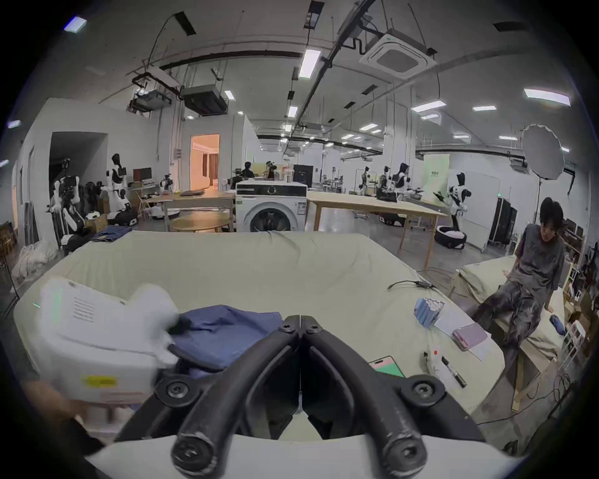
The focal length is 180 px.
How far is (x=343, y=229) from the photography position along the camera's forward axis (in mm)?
3621

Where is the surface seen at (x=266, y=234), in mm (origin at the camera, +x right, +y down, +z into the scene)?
(-194, -28, 1043)

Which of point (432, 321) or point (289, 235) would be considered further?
point (289, 235)

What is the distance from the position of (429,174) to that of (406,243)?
2755 mm

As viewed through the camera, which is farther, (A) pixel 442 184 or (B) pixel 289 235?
(A) pixel 442 184

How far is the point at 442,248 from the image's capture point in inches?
106.19

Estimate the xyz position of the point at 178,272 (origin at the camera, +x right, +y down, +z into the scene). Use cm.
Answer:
(-46.2, 12.6, 57.1)

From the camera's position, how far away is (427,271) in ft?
6.176

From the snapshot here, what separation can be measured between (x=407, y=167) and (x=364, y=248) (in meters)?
4.007

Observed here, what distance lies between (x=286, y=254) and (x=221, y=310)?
42.3cm

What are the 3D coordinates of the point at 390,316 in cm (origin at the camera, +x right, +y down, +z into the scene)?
(27.1, 22.9, 45.0)

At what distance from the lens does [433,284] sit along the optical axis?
5.197ft

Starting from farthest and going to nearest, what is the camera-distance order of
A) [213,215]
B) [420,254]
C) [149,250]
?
1. [420,254]
2. [213,215]
3. [149,250]

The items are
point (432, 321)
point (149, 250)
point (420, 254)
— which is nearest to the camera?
point (432, 321)

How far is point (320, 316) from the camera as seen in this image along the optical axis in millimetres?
455

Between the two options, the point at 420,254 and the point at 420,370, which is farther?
the point at 420,254

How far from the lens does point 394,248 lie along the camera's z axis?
103.34 inches

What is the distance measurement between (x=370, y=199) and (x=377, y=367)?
6.044ft

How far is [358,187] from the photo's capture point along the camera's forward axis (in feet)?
22.388

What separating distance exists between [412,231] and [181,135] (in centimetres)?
783.6

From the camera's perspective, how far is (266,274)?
0.630 m

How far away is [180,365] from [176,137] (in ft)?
22.677

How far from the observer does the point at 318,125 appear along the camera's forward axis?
6.982 m
